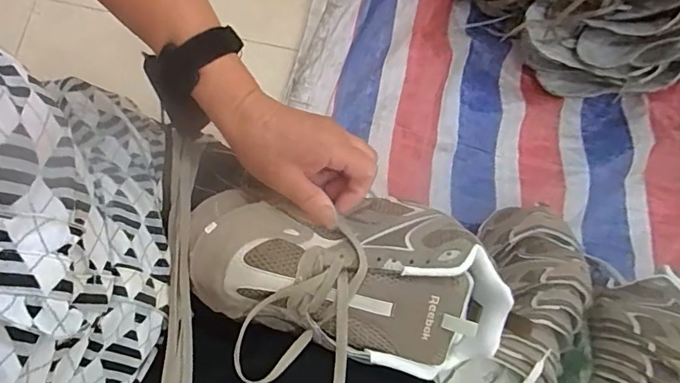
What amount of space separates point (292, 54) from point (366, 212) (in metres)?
0.590

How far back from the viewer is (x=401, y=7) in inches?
39.66

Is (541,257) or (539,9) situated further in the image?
(539,9)

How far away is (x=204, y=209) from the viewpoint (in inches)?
15.31

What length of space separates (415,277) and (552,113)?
2.334 ft

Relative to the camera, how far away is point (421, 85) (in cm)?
89.1

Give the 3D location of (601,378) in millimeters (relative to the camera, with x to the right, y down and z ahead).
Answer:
(361, 268, 737)

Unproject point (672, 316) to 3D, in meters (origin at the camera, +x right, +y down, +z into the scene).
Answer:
(0.441, 0.174, 0.730)

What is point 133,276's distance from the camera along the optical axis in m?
0.328

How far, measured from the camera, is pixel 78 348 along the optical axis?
0.275 m

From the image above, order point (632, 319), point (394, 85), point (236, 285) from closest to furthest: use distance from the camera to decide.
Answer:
point (236, 285)
point (632, 319)
point (394, 85)

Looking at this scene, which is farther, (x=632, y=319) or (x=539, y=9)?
(x=539, y=9)

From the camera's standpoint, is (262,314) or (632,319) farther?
(632,319)

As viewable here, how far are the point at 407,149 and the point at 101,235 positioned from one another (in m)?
0.658

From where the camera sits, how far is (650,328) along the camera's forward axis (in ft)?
2.388

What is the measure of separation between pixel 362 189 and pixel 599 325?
21.75 inches

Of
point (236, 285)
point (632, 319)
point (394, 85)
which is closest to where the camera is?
point (236, 285)

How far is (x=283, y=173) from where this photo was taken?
369 mm

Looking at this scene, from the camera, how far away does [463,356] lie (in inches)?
16.43

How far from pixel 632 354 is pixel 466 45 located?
1.852 ft

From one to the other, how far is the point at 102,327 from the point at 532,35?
86.0 centimetres

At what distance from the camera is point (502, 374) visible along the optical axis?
748 millimetres

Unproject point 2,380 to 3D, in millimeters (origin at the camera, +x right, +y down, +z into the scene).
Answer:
(-165, 92, 209)
